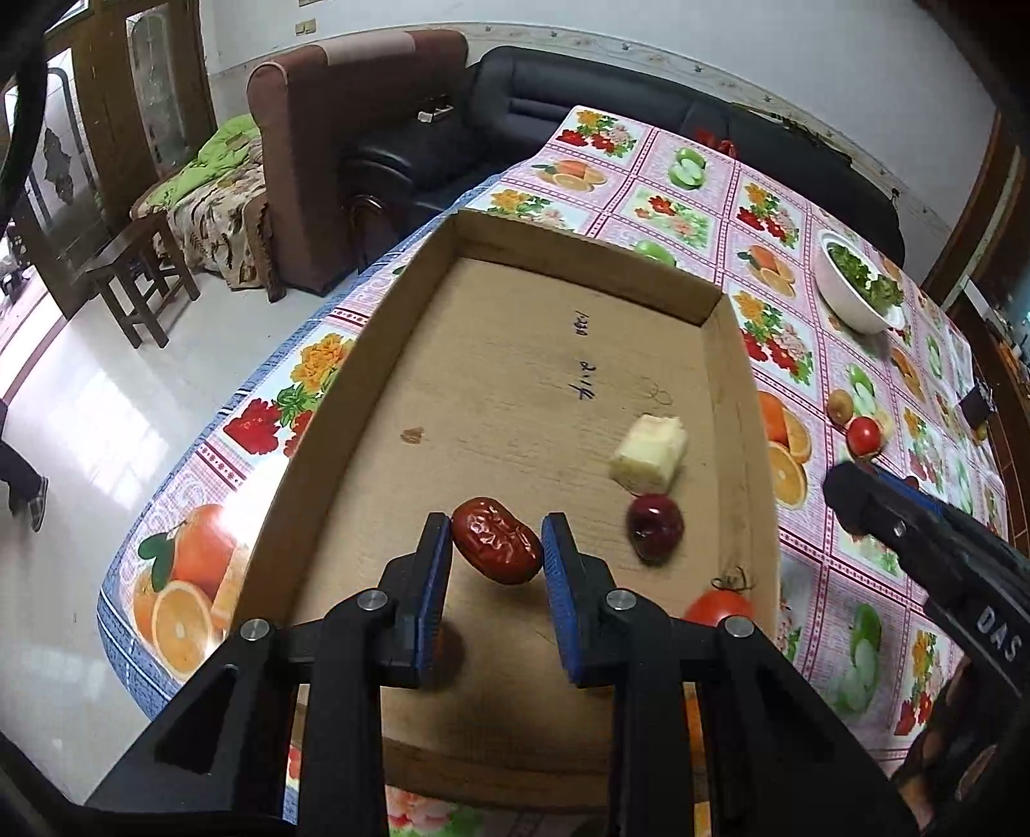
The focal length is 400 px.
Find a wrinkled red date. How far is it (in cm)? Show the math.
Location: (499, 545)
Opposite edges: (456, 508), (534, 575)
Size in the image = sqrt((534 - 456)^2 + (575 - 508)^2) = 103 px
Actual size ≈ 3.1 cm
Depth = focal length * actual size / size in the image = 400 * 3.1 / 103 = 12.0 cm
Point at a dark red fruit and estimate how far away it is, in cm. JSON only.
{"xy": [652, 516], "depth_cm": 15.6}
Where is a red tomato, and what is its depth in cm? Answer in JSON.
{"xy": [713, 606], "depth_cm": 13.4}
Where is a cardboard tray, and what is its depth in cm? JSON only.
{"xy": [474, 353], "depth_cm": 22.3}
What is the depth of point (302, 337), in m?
0.23
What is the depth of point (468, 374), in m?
0.21
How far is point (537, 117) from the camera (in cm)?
113.4
